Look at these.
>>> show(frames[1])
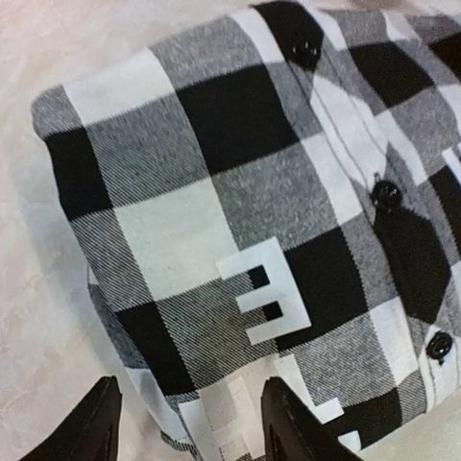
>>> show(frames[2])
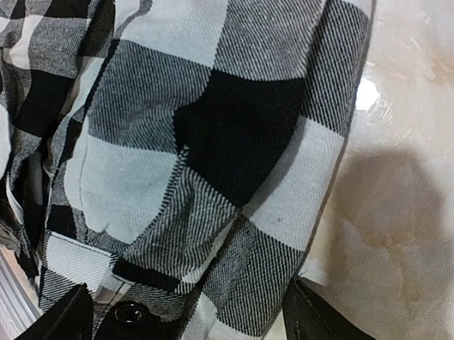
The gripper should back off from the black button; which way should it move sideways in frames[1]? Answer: left
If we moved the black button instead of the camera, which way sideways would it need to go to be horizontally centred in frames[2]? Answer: right
